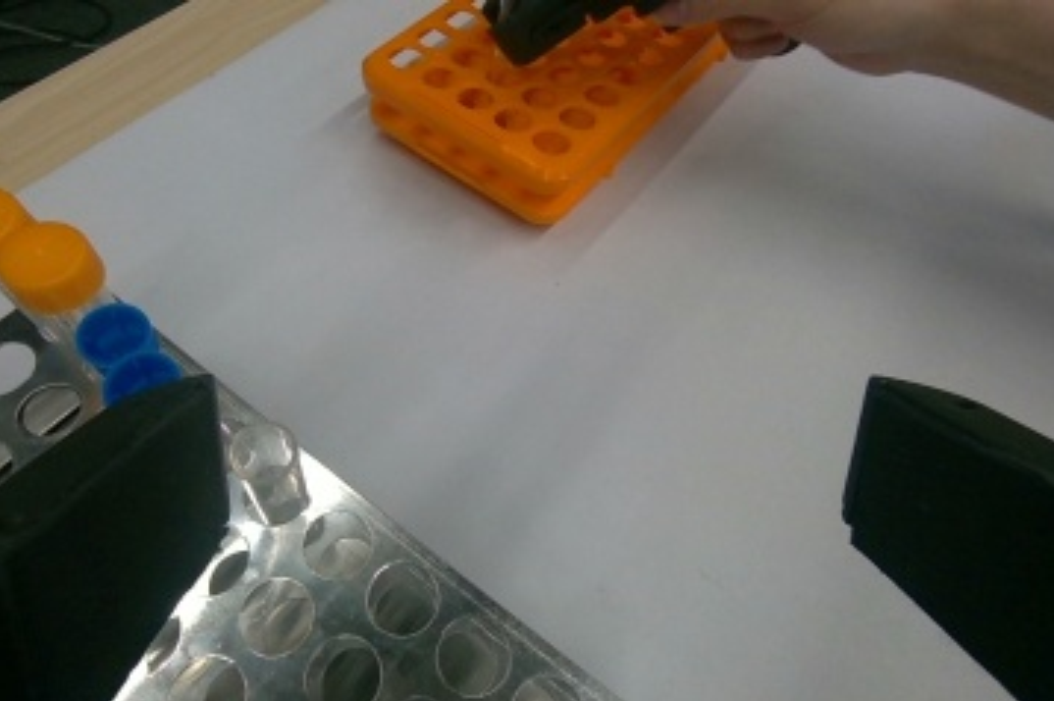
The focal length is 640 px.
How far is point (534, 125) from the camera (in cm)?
30.0
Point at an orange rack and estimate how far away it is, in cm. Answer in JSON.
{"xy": [531, 128], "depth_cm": 29.9}
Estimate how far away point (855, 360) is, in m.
0.30
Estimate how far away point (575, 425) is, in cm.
27.6
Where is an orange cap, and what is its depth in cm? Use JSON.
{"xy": [48, 260], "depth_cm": 15.1}
